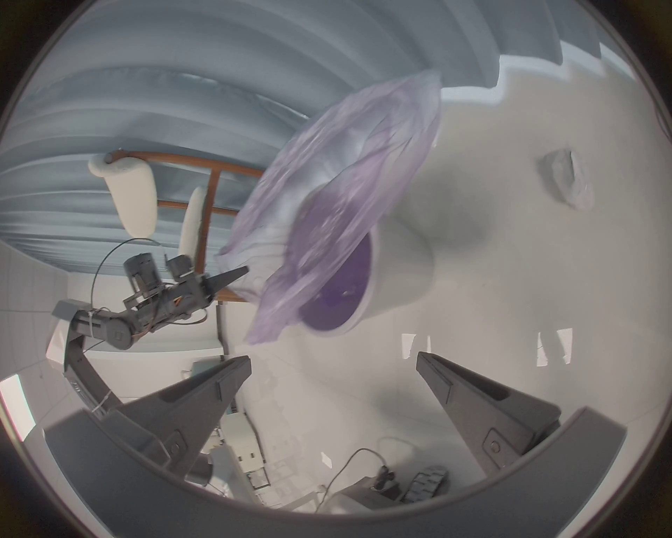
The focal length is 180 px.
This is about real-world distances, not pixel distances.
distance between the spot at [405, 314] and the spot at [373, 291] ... 26 centimeters
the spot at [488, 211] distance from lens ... 27 centimeters
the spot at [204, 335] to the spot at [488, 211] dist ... 377 centimeters
